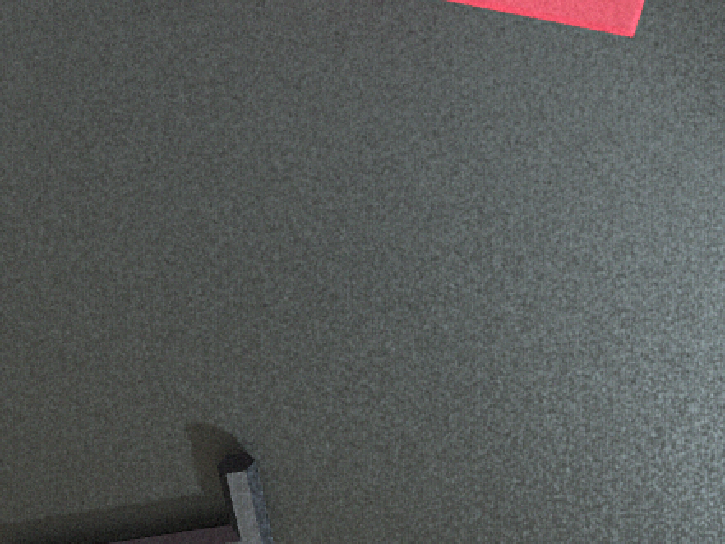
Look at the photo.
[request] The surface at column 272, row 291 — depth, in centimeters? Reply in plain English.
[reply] Looking through the camera, the surface at column 272, row 291 is about 18.6 centimetres away.
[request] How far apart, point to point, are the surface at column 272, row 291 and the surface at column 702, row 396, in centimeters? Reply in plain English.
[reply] Going straight from the surface at column 272, row 291 to the surface at column 702, row 396 covers 7.8 centimetres.
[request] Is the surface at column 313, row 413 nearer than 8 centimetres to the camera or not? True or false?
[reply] False.
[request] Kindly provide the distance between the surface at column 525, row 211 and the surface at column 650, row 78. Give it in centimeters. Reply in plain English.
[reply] The 3D distance between the surface at column 525, row 211 and the surface at column 650, row 78 comes to 2.8 centimetres.
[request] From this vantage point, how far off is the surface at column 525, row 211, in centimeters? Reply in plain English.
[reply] The distance from the camera to the surface at column 525, row 211 is 18.4 centimetres.
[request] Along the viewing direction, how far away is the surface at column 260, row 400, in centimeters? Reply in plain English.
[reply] The camera is separated from the surface at column 260, row 400 by 19.4 centimetres.
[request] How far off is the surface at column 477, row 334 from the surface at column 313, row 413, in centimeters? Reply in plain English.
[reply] Measured in 3D, the distance from the surface at column 313, row 413 to the surface at column 477, row 334 is 3.2 centimetres.
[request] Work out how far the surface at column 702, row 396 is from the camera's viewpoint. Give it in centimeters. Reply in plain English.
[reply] In this image, the depth of the surface at column 702, row 396 is roughly 20.0 centimetres.
